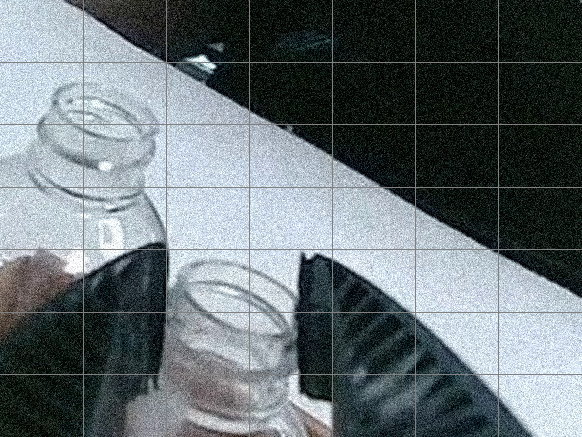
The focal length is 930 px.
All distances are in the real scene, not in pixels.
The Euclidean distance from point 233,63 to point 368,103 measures 0.095 m.
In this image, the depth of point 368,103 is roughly 0.587 m.
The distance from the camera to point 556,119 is 0.542 m.
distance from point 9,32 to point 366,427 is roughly 0.353 m
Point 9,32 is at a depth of 0.409 m.
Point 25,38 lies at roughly 0.409 m from the camera.
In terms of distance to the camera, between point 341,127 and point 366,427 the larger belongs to point 341,127.
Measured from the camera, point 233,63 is 0.612 m away.
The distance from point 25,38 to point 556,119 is 0.302 m.
